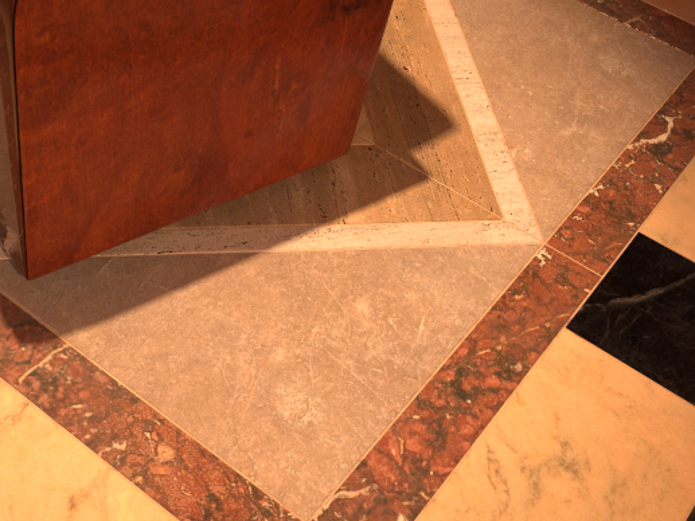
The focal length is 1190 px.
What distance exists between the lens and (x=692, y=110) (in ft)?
6.58

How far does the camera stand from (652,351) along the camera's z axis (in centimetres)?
165

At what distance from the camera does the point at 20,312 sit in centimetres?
154

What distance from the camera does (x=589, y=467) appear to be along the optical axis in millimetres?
1512

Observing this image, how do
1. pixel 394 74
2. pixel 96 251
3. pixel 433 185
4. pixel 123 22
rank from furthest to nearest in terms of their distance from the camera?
pixel 394 74 → pixel 433 185 → pixel 96 251 → pixel 123 22

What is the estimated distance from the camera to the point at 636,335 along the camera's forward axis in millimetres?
1663

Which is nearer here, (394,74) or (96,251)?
(96,251)

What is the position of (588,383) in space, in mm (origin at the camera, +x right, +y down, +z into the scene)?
(310, 156, 1597)

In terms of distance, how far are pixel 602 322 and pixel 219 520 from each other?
60 centimetres

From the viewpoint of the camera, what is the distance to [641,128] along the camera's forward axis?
1.96m

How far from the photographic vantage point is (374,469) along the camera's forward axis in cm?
146

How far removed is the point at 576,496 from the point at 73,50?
79 cm

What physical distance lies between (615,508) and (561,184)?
0.54 m

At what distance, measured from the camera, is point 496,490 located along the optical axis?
1.47 meters

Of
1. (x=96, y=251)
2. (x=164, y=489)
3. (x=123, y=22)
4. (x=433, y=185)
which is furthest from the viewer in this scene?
(x=433, y=185)

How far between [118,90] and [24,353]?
1.20 ft

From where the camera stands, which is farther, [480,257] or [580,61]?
[580,61]

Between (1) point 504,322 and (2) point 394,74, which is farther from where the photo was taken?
(2) point 394,74

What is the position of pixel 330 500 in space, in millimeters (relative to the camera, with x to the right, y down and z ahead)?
(-22, 276, 1427)

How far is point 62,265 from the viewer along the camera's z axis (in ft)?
5.02

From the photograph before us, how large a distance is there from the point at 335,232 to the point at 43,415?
0.49m

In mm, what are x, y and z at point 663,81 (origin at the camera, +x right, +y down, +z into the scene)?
(538, -307, 2049)

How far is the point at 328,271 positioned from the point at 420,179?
24 cm
